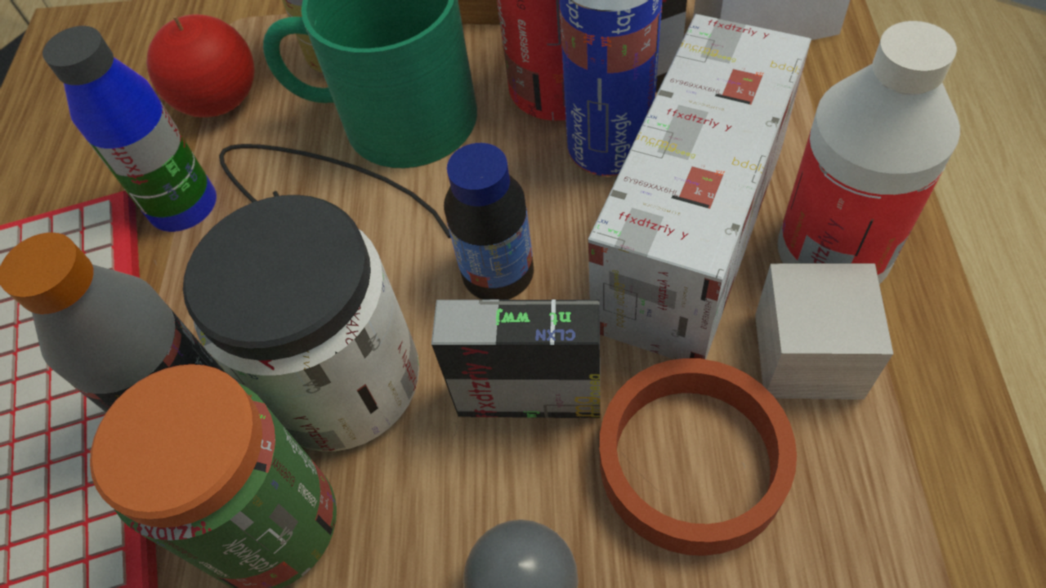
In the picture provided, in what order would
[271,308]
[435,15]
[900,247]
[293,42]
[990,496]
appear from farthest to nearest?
1. [293,42]
2. [435,15]
3. [900,247]
4. [990,496]
5. [271,308]

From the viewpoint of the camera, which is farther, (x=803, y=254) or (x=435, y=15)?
(x=435, y=15)

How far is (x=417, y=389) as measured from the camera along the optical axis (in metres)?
0.448

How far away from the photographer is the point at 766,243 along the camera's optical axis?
479mm

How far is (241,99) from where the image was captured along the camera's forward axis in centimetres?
55.7

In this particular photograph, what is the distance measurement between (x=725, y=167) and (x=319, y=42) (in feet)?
0.764

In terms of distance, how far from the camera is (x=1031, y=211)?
1.305 m

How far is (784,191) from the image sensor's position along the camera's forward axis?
1.634 ft

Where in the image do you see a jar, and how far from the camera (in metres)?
[304, 319], 0.342 metres

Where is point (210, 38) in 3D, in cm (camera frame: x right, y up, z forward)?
(-19.9, 16.3, 52.8)

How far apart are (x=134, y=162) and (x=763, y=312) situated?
356mm

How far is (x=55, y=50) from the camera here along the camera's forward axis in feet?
1.384

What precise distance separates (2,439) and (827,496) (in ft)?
1.387

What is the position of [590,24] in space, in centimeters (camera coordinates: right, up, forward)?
(3.4, 13.5, 41.4)

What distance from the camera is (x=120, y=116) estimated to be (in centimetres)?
44.3

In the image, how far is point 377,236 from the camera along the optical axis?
19.91 inches

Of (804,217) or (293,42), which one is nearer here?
(804,217)

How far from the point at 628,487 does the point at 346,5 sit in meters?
0.339
